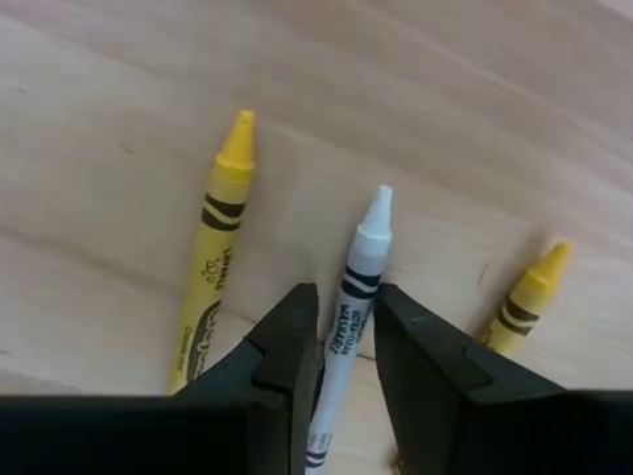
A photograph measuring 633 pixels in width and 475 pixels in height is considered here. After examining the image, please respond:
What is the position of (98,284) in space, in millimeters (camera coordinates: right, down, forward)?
(-51, 11, 99)

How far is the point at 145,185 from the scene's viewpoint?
8.9 centimetres

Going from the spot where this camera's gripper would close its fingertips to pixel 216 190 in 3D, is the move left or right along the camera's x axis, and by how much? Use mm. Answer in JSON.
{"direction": "left", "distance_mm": 29}

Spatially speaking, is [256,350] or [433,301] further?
[433,301]

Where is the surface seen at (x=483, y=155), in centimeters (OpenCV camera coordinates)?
(3.5, -1.7, 8.9)

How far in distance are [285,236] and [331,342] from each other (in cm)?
3.0

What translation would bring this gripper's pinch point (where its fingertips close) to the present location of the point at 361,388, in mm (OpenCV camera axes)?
(3, 23, 7)

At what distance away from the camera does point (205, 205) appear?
8.7 centimetres

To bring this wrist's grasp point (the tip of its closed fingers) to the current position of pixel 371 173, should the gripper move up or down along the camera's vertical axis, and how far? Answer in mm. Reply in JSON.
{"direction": "up", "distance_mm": 31}

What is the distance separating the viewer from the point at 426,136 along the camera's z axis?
0.285ft

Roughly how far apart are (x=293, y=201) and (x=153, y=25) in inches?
1.65

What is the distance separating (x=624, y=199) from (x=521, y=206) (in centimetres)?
2.3

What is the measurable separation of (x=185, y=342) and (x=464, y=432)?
6.5 centimetres

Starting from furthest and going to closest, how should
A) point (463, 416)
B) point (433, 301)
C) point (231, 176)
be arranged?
point (433, 301) > point (231, 176) > point (463, 416)

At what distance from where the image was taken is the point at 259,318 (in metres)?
0.10

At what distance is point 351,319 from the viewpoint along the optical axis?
0.10 meters

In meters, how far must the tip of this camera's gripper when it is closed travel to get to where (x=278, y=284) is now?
0.02

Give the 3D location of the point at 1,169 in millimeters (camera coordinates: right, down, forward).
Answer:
(-64, -14, 86)

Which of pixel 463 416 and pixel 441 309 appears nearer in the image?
pixel 463 416

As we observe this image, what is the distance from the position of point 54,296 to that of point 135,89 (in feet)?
0.18

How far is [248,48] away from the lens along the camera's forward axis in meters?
0.08

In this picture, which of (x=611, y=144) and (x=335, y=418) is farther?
(x=335, y=418)

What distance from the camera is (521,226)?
97 mm

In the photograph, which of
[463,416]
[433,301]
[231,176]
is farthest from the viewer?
[433,301]

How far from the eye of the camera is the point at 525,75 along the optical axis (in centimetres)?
8.3

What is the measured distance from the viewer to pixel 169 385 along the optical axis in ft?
0.36
